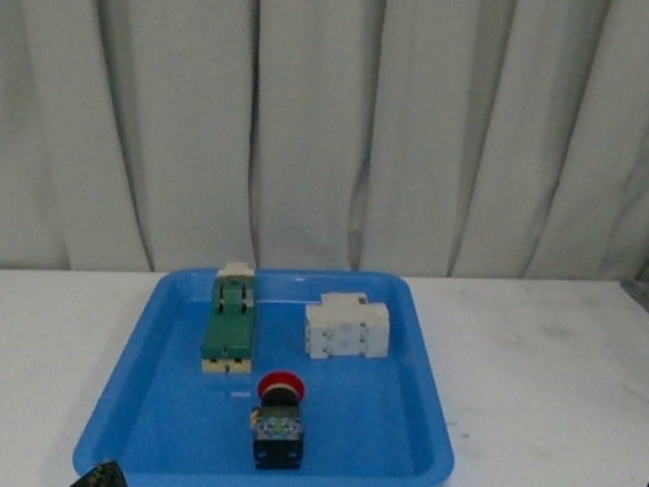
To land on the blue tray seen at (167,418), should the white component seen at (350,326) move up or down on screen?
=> down
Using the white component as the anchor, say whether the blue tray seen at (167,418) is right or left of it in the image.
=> left
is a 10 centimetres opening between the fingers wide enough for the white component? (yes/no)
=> yes
